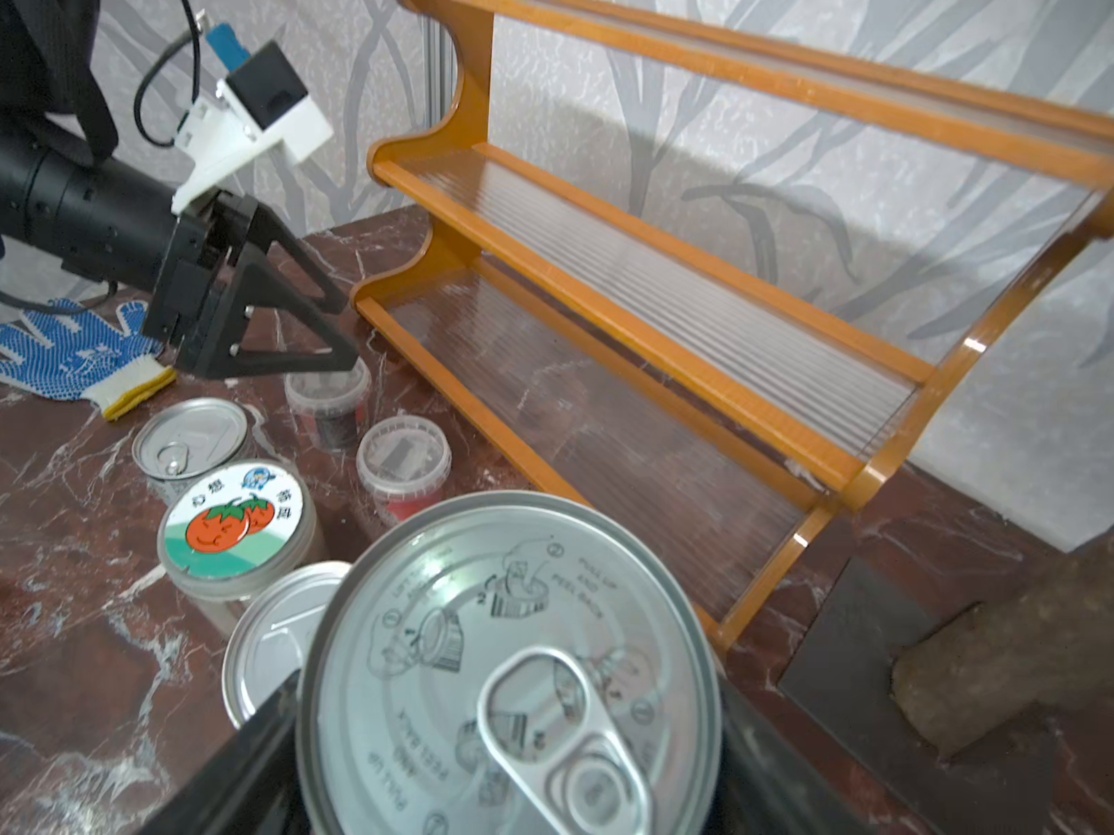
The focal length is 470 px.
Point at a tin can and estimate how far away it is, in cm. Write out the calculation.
Location: (500, 635)
Endpoints: (306, 662), (713, 662)
Size in the image = 713 - 306 = 407 px
Physical size: about 7.6 cm
Depth = focal length * physical size / size in the image = 470 * 7.6 / 407 = 8.8 cm
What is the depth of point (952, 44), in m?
0.379
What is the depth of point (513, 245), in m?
0.380
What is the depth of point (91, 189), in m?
0.228
